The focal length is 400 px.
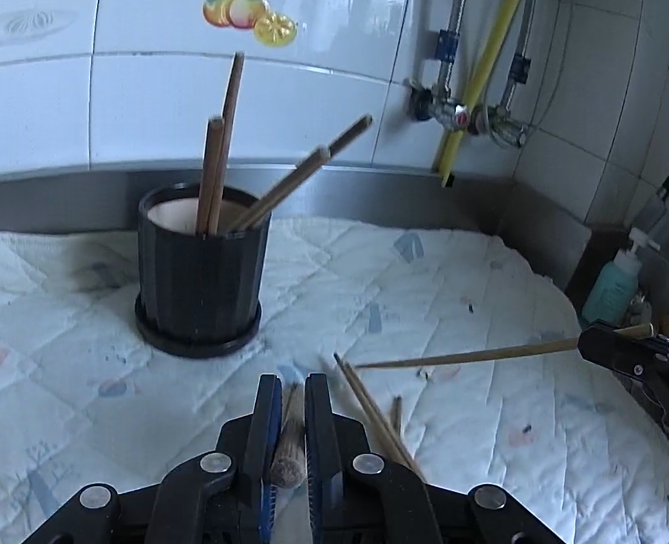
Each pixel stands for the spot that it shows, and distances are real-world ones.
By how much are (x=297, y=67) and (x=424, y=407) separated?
353mm

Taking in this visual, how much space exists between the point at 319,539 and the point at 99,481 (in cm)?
20.6

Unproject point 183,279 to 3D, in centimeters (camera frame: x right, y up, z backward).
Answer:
(-10.8, -0.5, -27.1)

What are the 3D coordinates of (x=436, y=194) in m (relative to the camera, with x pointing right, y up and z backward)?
(0.147, 0.109, -0.545)

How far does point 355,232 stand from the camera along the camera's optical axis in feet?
1.563

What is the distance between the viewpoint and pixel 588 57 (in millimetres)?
483

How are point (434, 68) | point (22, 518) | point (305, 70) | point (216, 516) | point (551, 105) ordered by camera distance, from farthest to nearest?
point (551, 105), point (434, 68), point (305, 70), point (22, 518), point (216, 516)

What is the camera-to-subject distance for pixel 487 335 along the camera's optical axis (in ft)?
1.378

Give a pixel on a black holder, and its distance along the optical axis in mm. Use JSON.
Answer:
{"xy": [199, 279], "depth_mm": 273}

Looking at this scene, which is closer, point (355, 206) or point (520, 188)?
point (355, 206)

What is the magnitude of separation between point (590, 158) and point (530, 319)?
0.299m

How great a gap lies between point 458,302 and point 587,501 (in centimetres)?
28.1

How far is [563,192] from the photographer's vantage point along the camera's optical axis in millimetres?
582

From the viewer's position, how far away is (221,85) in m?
0.350

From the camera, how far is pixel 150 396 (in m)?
0.257

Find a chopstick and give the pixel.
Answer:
[288, 463]

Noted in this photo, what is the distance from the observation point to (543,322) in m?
0.468

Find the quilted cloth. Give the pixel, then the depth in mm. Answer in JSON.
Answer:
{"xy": [6, 402], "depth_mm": 203}

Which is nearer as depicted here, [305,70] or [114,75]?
[114,75]

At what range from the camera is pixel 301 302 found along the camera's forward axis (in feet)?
1.313
